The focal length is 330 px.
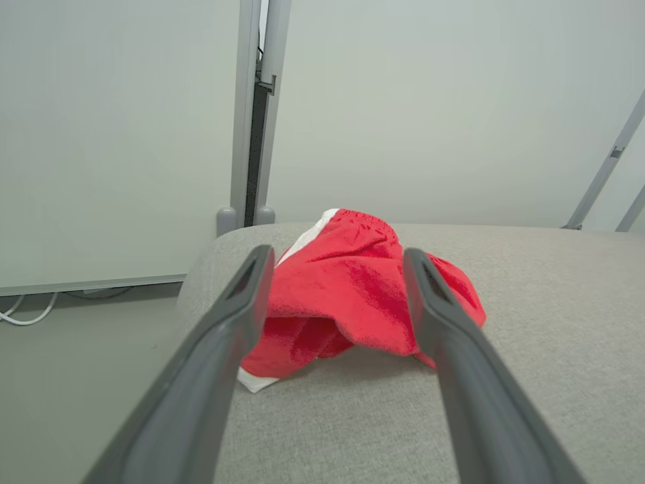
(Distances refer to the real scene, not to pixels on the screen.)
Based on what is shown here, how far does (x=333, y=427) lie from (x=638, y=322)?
36.9 centimetres

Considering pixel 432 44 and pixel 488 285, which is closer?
pixel 488 285

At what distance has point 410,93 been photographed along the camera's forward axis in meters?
0.671

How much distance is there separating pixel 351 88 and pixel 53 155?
1.700 feet

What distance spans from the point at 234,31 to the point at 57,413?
666mm

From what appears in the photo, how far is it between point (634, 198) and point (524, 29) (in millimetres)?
685

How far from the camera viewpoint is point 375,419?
0.207m

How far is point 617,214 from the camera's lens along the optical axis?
38.90 inches

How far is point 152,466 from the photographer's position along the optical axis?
0.052 m

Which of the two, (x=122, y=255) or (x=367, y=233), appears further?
(x=122, y=255)

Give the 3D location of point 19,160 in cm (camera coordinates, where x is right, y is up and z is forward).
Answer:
(-47.4, 12.6, 51.6)

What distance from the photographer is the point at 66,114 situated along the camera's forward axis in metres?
0.507

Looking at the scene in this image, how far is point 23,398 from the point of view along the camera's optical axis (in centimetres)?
52.9

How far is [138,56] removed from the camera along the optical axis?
19.61 inches

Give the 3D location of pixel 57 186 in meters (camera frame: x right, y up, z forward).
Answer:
(-0.441, 0.092, 0.555)

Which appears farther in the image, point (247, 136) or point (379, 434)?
point (247, 136)

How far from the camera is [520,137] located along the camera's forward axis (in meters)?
0.836

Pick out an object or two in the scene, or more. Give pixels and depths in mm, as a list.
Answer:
- grey seat (586,337): 298 mm
- floor (48,402): 530 mm
